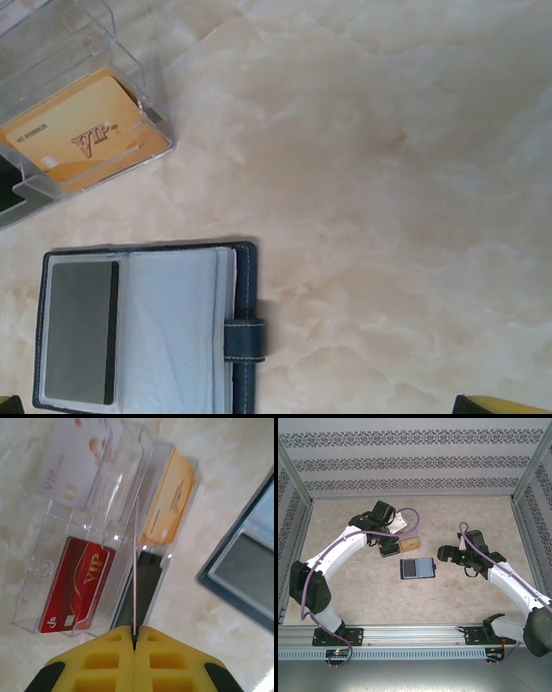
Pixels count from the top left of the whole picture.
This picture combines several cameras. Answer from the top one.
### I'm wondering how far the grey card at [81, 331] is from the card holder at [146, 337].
0.050 metres

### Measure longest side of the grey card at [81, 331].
0.084 metres

